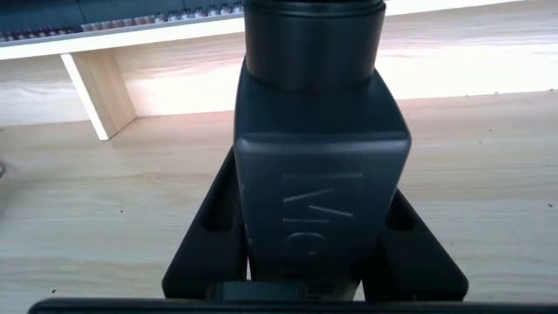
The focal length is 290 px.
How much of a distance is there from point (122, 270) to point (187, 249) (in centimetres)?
23.5

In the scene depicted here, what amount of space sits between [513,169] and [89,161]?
1.940 feet

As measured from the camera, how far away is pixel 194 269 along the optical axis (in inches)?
2.71

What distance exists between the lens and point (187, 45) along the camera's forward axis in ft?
1.639

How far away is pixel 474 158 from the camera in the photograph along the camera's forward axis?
35.2cm

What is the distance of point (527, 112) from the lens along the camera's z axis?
0.432 m

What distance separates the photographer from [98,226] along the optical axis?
319mm

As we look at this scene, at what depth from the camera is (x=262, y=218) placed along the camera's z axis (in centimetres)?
6.9

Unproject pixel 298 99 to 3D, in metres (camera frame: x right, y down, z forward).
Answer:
(0.005, -0.013, 0.063)

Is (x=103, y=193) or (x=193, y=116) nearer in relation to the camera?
(x=103, y=193)

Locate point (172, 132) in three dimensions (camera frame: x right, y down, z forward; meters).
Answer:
(-0.191, -0.048, 0.518)

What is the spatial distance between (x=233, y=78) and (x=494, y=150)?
0.418 meters

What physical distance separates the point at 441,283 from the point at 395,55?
0.478 m

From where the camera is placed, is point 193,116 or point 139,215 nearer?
point 139,215

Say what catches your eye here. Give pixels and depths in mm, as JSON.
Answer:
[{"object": "table", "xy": [489, 174], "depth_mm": 323}, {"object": "black bottle", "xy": [318, 174], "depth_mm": 60}]

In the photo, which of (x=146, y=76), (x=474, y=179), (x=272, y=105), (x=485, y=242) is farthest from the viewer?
(x=146, y=76)

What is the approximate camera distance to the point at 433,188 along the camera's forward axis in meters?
0.313

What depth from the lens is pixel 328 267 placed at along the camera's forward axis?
0.269 feet
